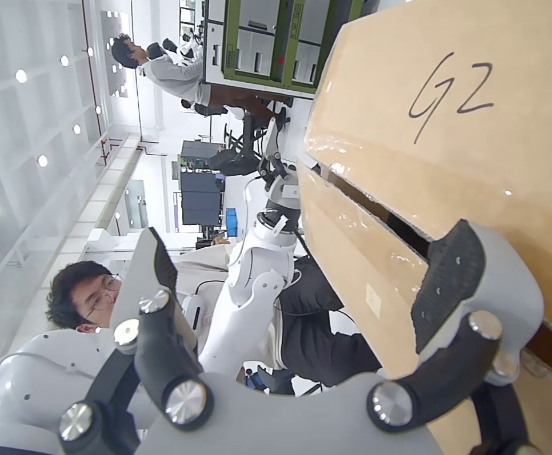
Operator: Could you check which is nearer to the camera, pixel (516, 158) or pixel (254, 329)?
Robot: Pixel (516, 158).
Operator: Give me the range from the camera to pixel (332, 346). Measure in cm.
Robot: Roughly 89.0 centimeters.
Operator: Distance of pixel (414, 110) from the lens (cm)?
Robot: Roughly 12.9 centimeters.
